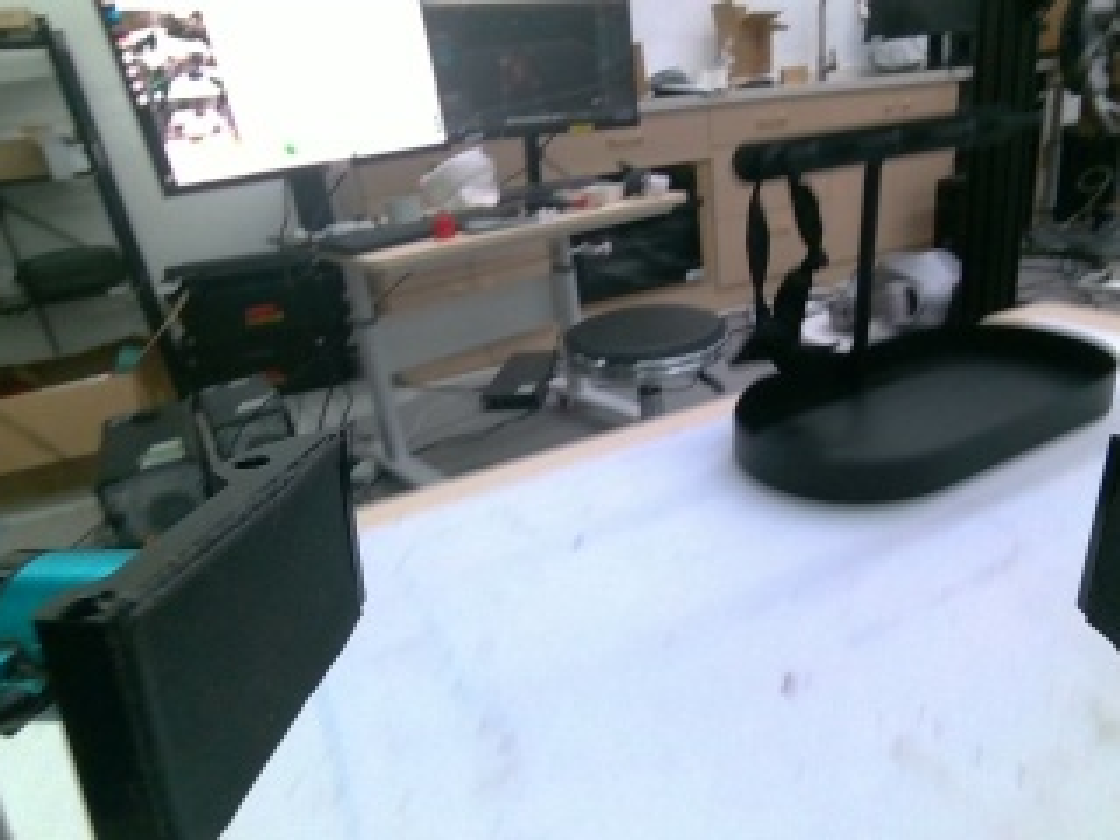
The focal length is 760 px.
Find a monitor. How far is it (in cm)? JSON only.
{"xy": [274, 92], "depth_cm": 149.7}
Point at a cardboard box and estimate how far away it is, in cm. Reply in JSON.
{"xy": [12, 425], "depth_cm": 198.9}
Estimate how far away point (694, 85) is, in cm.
296.5
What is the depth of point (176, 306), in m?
2.387
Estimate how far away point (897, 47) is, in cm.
354.4
